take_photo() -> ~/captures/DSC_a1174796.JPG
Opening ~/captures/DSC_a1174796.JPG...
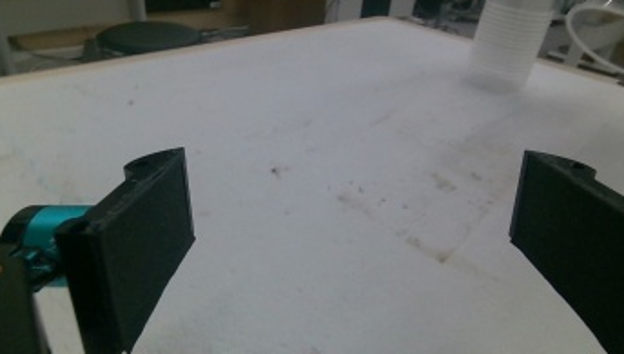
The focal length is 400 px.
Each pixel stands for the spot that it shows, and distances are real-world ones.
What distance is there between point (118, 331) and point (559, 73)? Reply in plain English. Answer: The distance from point (118, 331) to point (559, 73) is 24.3 in.
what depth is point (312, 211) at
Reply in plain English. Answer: The camera is separated from point (312, 211) by 9.3 in.
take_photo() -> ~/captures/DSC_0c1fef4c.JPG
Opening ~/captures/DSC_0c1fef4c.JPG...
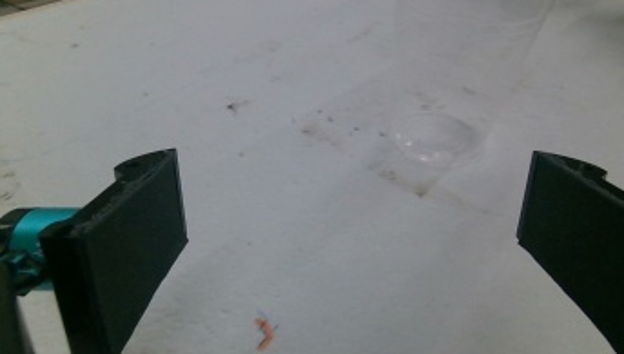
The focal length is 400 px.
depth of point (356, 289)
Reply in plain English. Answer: Point (356, 289) has a depth from the camera of 5.8 in.
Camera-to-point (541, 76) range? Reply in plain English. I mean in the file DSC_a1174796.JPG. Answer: Along the camera's viewing axis, point (541, 76) is 19.9 in out.
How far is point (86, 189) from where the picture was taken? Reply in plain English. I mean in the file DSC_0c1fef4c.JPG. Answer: Relative to the camera, point (86, 189) sits at a depth of 7.3 in.
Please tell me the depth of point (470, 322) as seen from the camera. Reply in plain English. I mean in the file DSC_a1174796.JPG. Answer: The camera is separated from point (470, 322) by 7.2 in.
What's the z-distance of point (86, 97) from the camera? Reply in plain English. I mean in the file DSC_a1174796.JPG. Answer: The range from the camera to point (86, 97) is 13.1 in.
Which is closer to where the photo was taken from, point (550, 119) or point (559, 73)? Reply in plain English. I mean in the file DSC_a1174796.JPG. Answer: Weighing point (550, 119) against point (559, 73) for camera distance, the nearer is point (550, 119).
